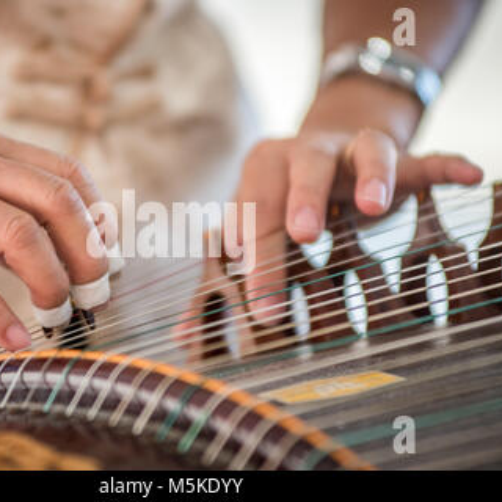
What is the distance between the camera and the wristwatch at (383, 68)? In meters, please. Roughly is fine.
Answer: 0.57 meters
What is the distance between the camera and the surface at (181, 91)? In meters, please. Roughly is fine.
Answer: 0.71 meters
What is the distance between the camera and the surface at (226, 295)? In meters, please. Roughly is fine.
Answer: 0.42 meters
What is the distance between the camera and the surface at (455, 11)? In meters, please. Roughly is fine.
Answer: 0.63 meters
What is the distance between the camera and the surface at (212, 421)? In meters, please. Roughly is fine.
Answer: 0.33 meters
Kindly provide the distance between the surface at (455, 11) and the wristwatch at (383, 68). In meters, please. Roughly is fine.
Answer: 0.09 meters
